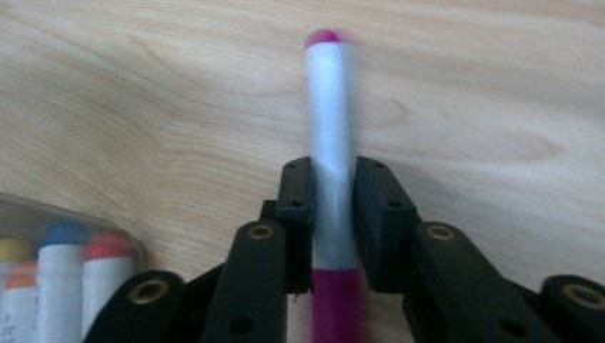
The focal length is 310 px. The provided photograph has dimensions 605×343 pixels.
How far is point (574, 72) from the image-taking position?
10.8cm

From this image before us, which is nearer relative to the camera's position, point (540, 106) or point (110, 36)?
point (540, 106)

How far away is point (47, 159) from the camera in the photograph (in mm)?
150

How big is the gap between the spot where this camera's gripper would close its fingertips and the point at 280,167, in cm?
2.2

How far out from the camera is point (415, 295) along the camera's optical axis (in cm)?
6.9

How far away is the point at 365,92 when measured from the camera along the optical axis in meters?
0.123

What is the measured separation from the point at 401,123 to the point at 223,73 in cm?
8.1

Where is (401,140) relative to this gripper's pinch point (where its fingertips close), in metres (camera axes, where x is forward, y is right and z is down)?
(0.003, 0.028, -0.018)

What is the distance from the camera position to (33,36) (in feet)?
0.577

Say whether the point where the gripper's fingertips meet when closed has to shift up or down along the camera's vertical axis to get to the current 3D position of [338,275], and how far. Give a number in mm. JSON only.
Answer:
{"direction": "down", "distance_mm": 22}

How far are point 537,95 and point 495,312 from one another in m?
0.094

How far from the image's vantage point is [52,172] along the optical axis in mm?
147

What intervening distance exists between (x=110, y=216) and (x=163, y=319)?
0.333 ft

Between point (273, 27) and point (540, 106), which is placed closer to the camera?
point (540, 106)

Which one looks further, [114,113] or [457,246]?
[114,113]

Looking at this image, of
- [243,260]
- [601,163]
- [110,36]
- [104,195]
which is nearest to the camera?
[243,260]

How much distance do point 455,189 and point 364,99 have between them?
0.048 meters

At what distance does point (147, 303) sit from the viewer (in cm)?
5.5

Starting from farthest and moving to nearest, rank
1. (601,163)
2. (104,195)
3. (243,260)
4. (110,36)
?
(110,36), (104,195), (601,163), (243,260)

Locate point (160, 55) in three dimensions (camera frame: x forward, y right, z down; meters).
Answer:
(0.152, -0.070, -0.057)

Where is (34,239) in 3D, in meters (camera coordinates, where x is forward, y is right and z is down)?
(0.117, -0.101, 0.026)

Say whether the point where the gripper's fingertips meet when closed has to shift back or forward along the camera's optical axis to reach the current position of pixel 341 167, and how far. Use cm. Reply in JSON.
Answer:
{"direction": "back", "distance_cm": 1.8}

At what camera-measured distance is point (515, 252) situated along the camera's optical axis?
0.322 feet

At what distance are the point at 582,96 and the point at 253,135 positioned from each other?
4.70 inches

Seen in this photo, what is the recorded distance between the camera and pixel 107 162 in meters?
0.142

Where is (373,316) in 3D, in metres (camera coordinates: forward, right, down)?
(0.089, 0.021, 0.042)
